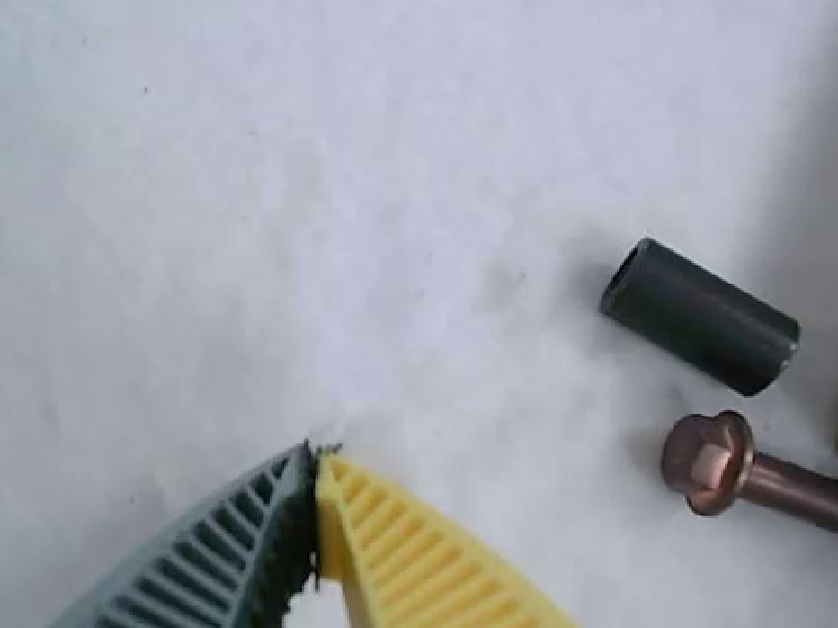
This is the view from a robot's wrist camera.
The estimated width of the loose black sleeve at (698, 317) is 17 millimetres.
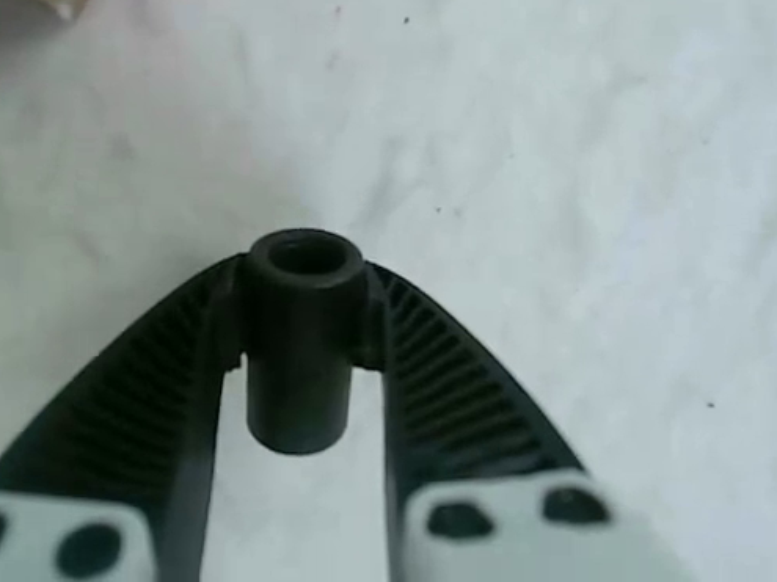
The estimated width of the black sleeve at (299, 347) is 21 millimetres.
